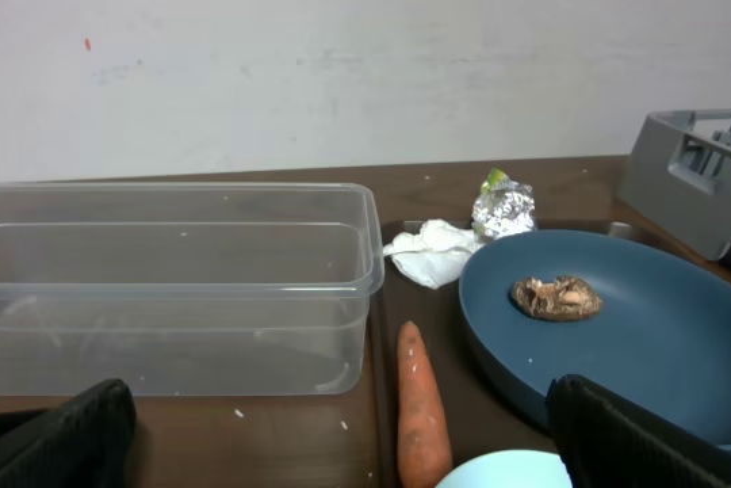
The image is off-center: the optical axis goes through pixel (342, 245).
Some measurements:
Input: Express the location of the carrot relative to the camera as a 3D vector in mm, with the axes being x forward, y left, z up.
Output: (250, -45, -92)
Input: vector from the fingertips to the wrapper, camera axes (x forward, y left, z up), in mm?
Output: (337, -157, 67)
Input: Quick one: the crumpled tissue relative to the gripper fingertips, in mm, axes x forward, y left, z up?
Output: (301, -81, 25)
